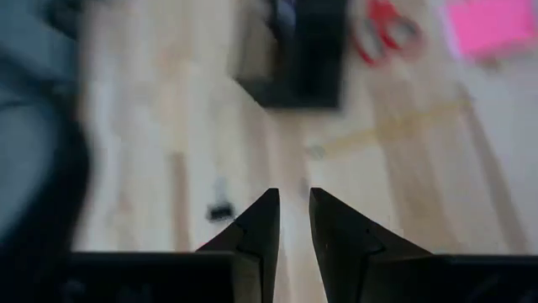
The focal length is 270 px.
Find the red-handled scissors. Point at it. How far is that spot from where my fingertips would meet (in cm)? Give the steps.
Where the fingertips would meet: at (295, 201), depth ≈ 11.0 cm
Red-handled scissors: at (383, 33), depth ≈ 33.9 cm
Forward = object depth - fingertip depth = 33.9 - 11.0 = 22.9 cm
Right of the fingertips ≈ 13.2 cm
Down from the fingertips ≈ -17.0 cm
Total distance = sqrt(forward^2 + right^2 + down^2) = sqrt(22.9^2 + 13.2^2 + (-17.0)^2) = 31.4 cm
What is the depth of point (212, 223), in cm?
36.4
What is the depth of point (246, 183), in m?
0.360
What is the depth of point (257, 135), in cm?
36.9
